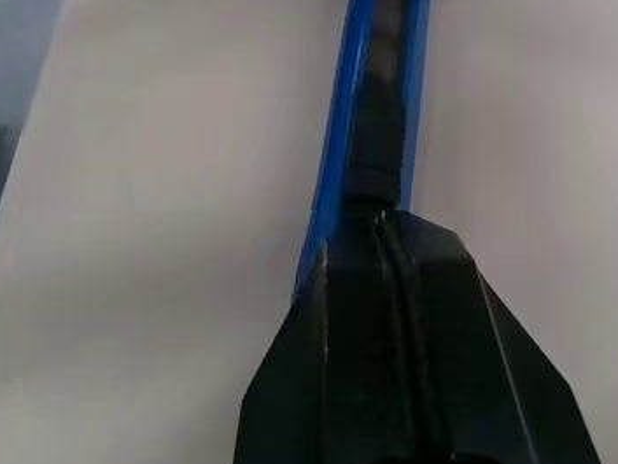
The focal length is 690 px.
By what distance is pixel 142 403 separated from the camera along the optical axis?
10.1 centimetres

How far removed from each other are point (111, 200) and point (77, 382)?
0.093 ft

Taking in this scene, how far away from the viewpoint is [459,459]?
5.7 cm

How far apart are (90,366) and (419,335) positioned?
56 mm

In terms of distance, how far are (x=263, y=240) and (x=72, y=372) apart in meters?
0.034

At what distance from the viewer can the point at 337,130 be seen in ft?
0.338

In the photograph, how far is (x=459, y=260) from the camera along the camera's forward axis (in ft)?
0.243

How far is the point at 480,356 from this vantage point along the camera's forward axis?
6.5cm

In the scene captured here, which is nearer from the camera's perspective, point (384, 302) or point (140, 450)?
point (384, 302)

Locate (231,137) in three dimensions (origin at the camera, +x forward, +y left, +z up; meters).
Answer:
(0.119, 0.013, 0.016)

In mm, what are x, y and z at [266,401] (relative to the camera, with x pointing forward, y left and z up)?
(65, 4, -16)

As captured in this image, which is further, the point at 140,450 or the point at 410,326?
the point at 140,450

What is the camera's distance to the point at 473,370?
0.208 ft

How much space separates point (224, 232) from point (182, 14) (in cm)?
4.3

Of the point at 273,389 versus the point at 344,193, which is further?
the point at 344,193

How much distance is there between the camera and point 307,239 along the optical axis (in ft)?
0.350

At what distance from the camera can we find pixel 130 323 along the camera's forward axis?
0.105 m

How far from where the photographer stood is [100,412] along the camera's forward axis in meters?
0.100

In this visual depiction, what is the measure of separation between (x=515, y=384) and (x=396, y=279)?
16mm

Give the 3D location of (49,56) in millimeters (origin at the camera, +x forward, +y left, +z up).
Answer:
(117, 44, 30)
